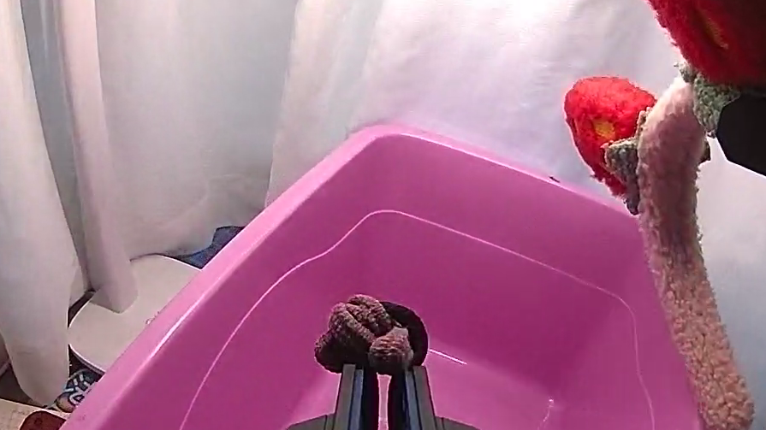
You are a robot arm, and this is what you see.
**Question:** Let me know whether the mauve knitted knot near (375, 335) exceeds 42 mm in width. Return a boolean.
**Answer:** false

